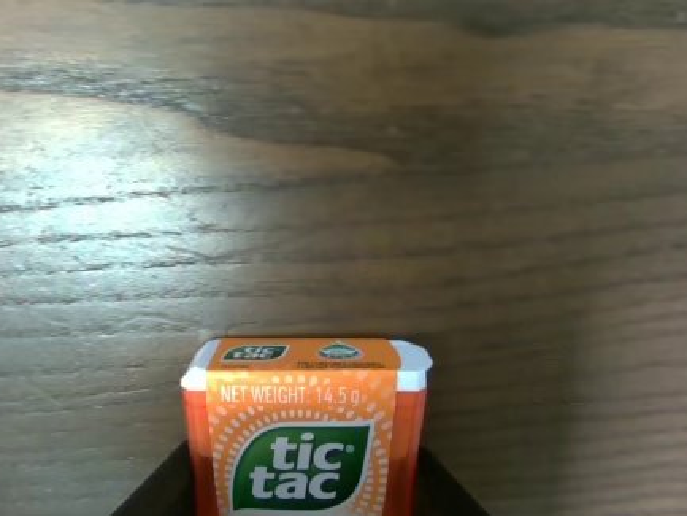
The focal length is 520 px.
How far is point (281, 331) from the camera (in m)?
0.094
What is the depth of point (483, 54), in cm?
8.6
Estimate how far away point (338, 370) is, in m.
0.075
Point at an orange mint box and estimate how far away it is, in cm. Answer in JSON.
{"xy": [302, 405], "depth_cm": 7.4}
